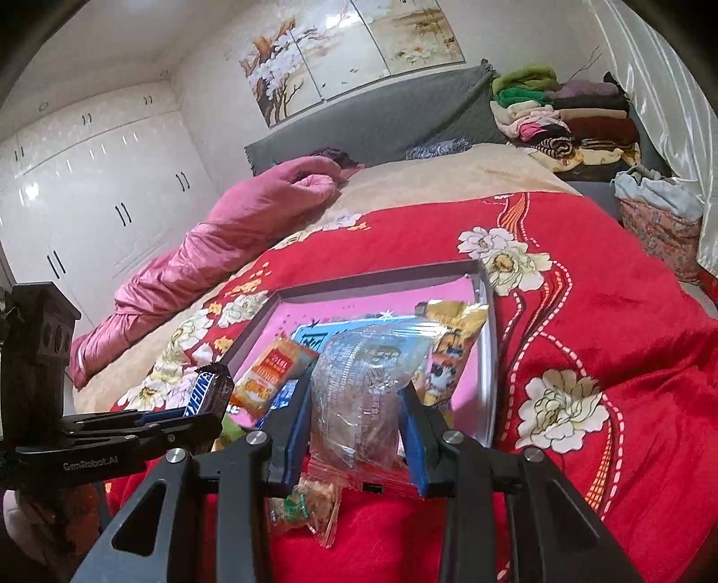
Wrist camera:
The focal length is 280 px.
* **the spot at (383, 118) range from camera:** 163.8 centimeters.
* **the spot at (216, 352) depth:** 36.2 centimeters.
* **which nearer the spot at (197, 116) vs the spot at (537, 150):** The spot at (537, 150).
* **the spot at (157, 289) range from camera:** 68.0 centimeters.
